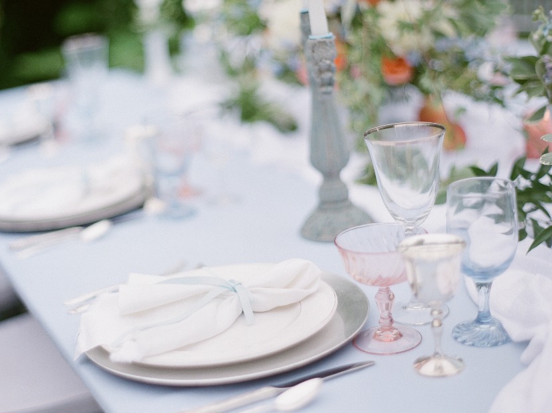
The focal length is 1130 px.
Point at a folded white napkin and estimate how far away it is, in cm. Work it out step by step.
Location: (187, 308)
Endpoints: (77, 336), (318, 275)
Size in pixels = √((318 - 77)² + (336 - 275)²) = 249 px
Actual size ≈ 24.2 cm
Distance = focal length · actual size / size in pixels = 1130 · 24.2 / 249 = 109.8 cm
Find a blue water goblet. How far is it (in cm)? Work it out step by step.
Location: (484, 246)
Endpoints: (484, 177), (484, 345)
Size in pixels = 345 - 177 = 168 px
Actual size ≈ 15.2 cm
Distance = focal length · actual size / size in pixels = 1130 · 15.2 / 168 = 102.2 cm
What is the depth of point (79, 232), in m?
1.53
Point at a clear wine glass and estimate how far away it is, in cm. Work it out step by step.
Location: (407, 184)
Endpoints: (403, 122), (415, 323)
Size in pixels = √((415 - 403)² + (323 - 122)²) = 201 px
Actual size ≈ 19.5 cm
Distance = focal length · actual size / size in pixels = 1130 · 19.5 / 201 = 109.6 cm
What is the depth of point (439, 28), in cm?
164.2
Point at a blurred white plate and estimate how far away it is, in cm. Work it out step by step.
Location: (254, 334)
Endpoints: (142, 364), (335, 298)
Size in pixels = √((335 - 142)² + (364 - 298)²) = 204 px
Actual size ≈ 19.1 cm
Distance = focal length · actual size / size in pixels = 1130 · 19.1 / 204 = 105.8 cm
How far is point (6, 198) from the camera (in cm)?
165.9
